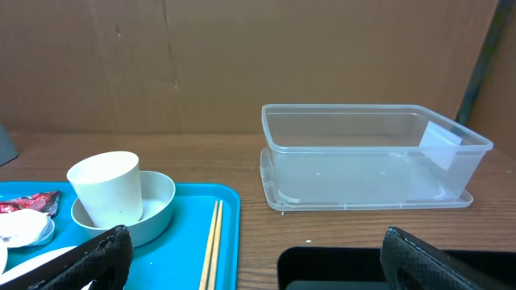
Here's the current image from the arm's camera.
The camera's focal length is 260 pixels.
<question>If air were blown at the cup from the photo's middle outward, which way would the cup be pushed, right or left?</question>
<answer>left</answer>
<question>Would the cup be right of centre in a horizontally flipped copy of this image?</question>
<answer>yes</answer>
